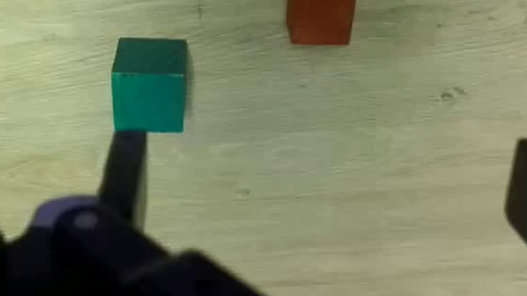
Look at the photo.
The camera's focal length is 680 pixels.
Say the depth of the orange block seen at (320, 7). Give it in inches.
The orange block seen at (320, 7) sits 17.5 inches from the camera.
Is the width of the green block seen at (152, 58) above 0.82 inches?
Yep.
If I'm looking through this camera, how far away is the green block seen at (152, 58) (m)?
The camera is separated from the green block seen at (152, 58) by 0.480 metres.
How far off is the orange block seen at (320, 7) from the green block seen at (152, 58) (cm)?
Going straight from the green block seen at (152, 58) to the orange block seen at (320, 7) covers 12.2 centimetres.
